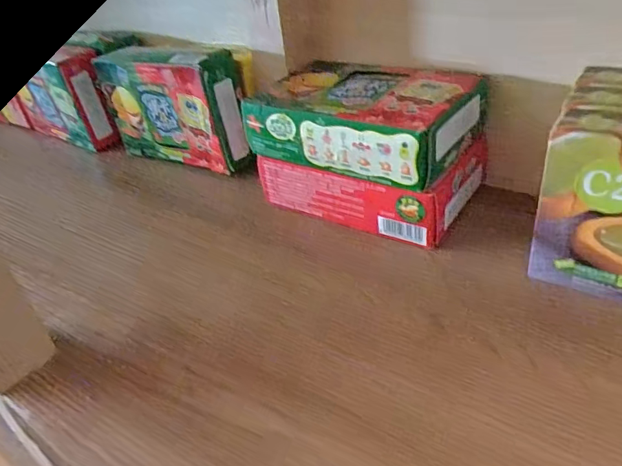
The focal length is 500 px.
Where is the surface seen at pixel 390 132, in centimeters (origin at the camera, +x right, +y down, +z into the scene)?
(4.4, -5.6, 27.8)

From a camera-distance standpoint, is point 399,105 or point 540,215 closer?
point 540,215

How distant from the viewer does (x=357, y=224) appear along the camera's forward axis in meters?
0.335

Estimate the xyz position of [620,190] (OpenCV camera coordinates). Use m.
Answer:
(0.142, -0.019, 0.228)

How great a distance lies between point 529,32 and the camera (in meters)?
0.334

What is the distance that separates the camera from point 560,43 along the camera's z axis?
334mm

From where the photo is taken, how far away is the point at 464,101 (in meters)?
0.302

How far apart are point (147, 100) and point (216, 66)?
0.088 m

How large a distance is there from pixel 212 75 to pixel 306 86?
75 mm

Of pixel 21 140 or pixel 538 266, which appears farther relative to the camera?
pixel 21 140

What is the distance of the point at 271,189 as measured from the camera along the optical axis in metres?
0.368

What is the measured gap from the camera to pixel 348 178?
1.044ft

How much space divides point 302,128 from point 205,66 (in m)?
0.106

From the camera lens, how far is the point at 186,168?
1.459ft

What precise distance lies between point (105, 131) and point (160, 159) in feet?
0.322

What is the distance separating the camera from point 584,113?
0.783 feet

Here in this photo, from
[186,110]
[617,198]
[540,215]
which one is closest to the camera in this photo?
[617,198]

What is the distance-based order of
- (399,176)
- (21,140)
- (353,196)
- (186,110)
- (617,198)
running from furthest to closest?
(21,140), (186,110), (353,196), (399,176), (617,198)

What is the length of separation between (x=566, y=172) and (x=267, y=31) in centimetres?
23.6

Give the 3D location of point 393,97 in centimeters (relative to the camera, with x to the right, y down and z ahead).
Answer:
(5.1, -8.4, 30.9)

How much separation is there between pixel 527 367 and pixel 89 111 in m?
0.440

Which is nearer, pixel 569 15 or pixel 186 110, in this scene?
pixel 569 15

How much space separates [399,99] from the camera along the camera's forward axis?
30.5cm
